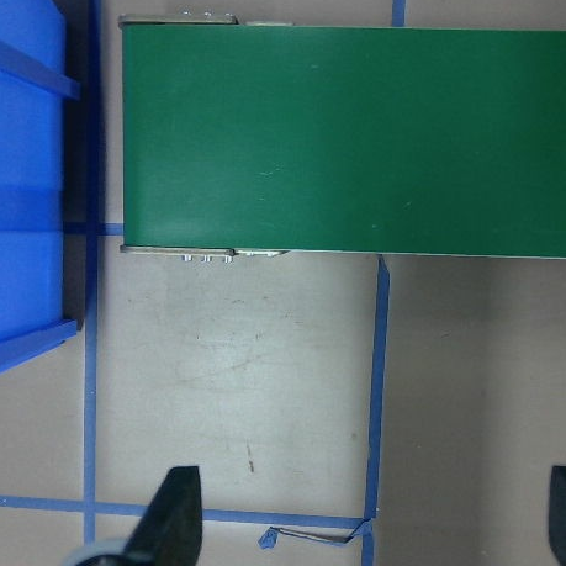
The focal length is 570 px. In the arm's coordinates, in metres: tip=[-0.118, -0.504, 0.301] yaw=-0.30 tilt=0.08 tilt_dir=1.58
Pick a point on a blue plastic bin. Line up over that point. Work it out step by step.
Blue plastic bin: at (8, 84)
Where the gripper would land: (363, 327)
Offset right in the picture: about -0.230 m
Offset up in the picture: about 0.174 m
Picture right, in the arm's axes = (cos(yaw), sin(yaw)) = (cos(-0.30), sin(-0.30)) = (0.955, -0.296)
Picture up, in the arm's axes = (-sin(yaw), cos(yaw)) = (0.296, 0.955)
Move = offset right * picture right + offset up * picture up = -0.230 * (0.955, -0.296) + 0.174 * (0.296, 0.955) = (-0.168, 0.234) m
Target = tip + move = (-0.118, -0.504) + (-0.168, 0.234) = (-0.286, -0.270) m
Length of the move = sqrt((-0.168)^2 + 0.234^2) = 0.288 m
Lined up before the move (within 0.02 m)? 0.288 >= 0.02, so no
